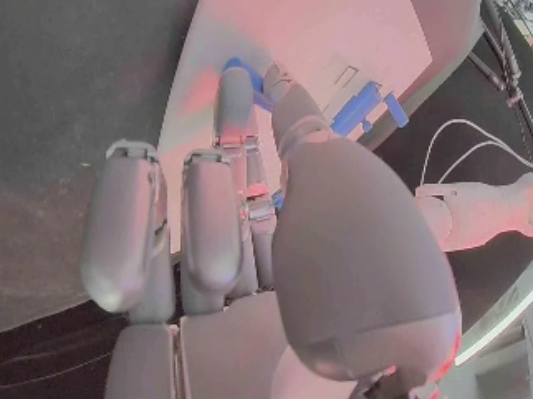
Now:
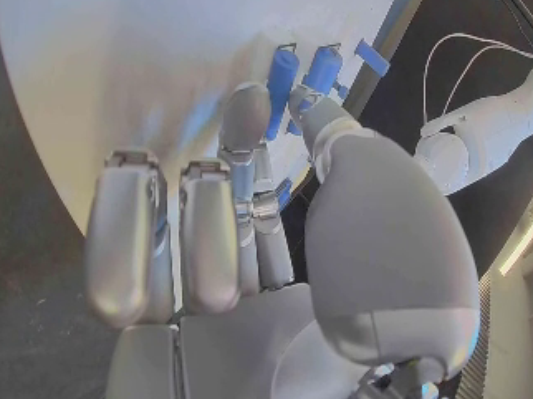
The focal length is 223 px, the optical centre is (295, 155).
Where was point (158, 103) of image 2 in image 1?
[276, 58]
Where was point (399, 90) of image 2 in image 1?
[403, 152]
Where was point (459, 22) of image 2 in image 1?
[471, 113]
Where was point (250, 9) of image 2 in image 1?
[346, 32]
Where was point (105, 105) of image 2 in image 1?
[254, 36]
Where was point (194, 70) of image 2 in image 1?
[303, 51]
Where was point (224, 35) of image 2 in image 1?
[327, 40]
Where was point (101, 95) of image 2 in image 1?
[257, 28]
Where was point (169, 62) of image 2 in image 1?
[297, 36]
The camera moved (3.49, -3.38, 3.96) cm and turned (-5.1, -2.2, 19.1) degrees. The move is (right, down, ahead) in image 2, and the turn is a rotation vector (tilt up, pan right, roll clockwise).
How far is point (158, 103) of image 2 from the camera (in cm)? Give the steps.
Same point in image 1: (276, 58)
Lens distortion: too large to triangulate
Estimated depth ≈ 8.2 cm
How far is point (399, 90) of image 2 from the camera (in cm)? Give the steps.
Same point in image 1: (403, 152)
Lens distortion: too large to triangulate
Estimated depth ≈ 73.3 cm
